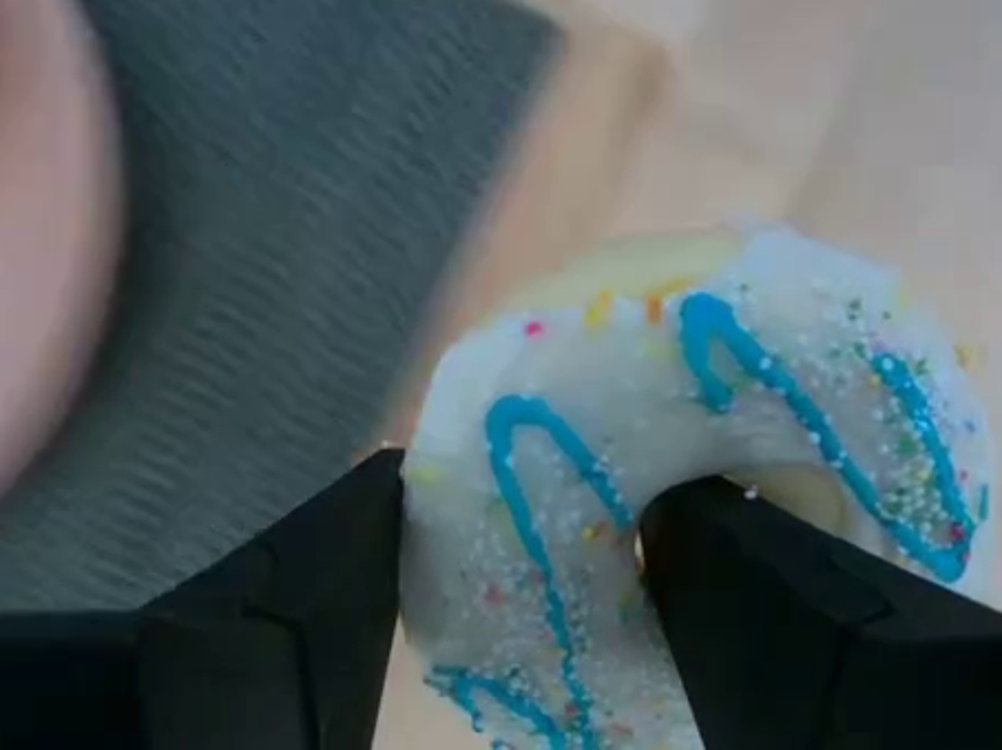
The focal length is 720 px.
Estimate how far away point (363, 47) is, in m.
0.18
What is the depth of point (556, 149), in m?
0.18
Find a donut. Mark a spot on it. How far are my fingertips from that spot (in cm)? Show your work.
Where the fingertips would meet: at (530, 485), depth ≈ 11.0 cm
Donut: at (731, 352), depth ≈ 7.6 cm
Forward = object depth - fingertip depth = 7.6 - 11.0 = -3.4 cm
Right of the fingertips ≈ 1.8 cm
Down from the fingertips ≈ -2.0 cm
Distance = √(forward² + right² + down²) = √((-3.4)² + 1.8² + (-2.0)²) = 4.3 cm
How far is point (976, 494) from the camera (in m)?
0.09
